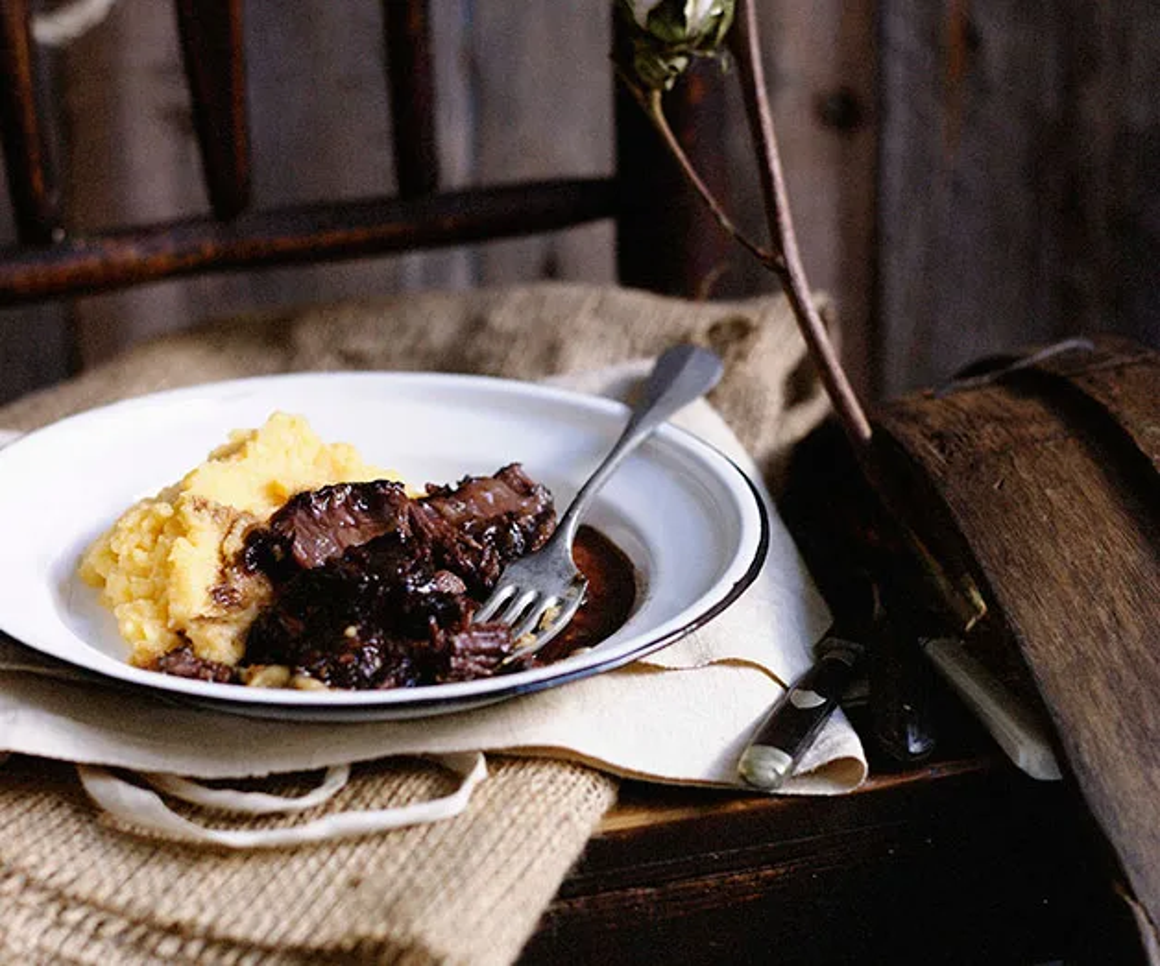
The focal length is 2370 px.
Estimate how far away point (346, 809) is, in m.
0.697
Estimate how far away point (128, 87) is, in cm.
116.0
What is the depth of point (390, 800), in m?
0.701
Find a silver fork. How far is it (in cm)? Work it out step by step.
Pixel: (553, 567)
Endpoints: (505, 664), (697, 350)
Span in the image = sqrt((697 - 505)^2 + (664 - 350)^2) = 368 px
Real span ≈ 11.8 cm
Depth = focal length * real span / span in the image = 2370 * 11.8 / 368 = 76.0 cm
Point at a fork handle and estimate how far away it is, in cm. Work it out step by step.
Pixel: (649, 416)
Endpoints: (553, 538), (704, 350)
Span in the image = sqrt((704 - 553)^2 + (538 - 350)^2) = 241 px
Real span ≈ 9.1 cm
Depth = focal length * real span / span in the image = 2370 * 9.1 / 241 = 89.5 cm
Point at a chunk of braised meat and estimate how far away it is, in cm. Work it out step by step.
Pixel: (392, 579)
Endpoints: (252, 627), (555, 523)
Span in the image = sqrt((555 - 252)^2 + (627 - 523)^2) = 320 px
Real span ≈ 9.8 cm
Depth = focal length * real span / span in the image = 2370 * 9.8 / 320 = 72.6 cm
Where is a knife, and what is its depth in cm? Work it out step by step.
Pixel: (800, 715)
Endpoints: (750, 785), (852, 641)
Span in the image = sqrt((852 - 750)^2 + (785 - 641)^2) = 176 px
Real span ≈ 5.4 cm
Depth = focal length * real span / span in the image = 2370 * 5.4 / 176 = 72.7 cm
